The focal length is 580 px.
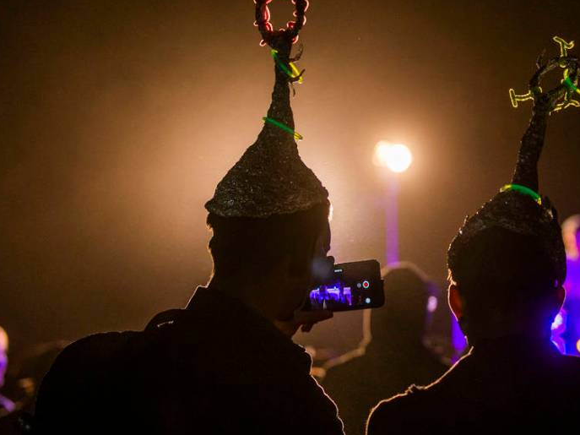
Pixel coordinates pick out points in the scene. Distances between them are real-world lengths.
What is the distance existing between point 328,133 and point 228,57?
170cm

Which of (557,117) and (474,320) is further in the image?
(557,117)

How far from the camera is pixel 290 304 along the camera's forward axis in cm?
146

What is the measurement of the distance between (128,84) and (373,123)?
3395mm

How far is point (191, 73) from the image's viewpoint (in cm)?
782

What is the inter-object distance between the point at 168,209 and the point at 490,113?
5.18 m

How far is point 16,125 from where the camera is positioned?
8.78m

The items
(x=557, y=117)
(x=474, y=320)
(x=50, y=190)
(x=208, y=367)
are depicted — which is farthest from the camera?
(x=50, y=190)

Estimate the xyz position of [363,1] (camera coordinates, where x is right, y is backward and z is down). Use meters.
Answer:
(0.86, -6.82, -2.53)

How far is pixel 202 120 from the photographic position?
8.20m

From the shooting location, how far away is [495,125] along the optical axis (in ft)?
25.4

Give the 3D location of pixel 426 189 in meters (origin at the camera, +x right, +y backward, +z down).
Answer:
(2.00, -8.44, -0.41)

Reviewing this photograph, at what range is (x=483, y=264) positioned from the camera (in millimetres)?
1542

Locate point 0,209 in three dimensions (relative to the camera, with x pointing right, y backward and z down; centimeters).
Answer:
(-493, -1002, -13)

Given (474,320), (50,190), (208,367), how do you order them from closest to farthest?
(208,367) → (474,320) → (50,190)

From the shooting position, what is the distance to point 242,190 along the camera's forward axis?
1.55 meters

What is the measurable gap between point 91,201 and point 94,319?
2496 millimetres

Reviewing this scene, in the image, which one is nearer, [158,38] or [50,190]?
[158,38]

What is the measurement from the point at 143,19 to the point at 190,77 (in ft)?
3.08

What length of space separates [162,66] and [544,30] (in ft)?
15.6

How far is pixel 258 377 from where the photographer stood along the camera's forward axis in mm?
1284

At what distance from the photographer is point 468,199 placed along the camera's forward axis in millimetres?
8279

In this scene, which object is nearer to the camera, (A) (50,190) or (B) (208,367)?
(B) (208,367)
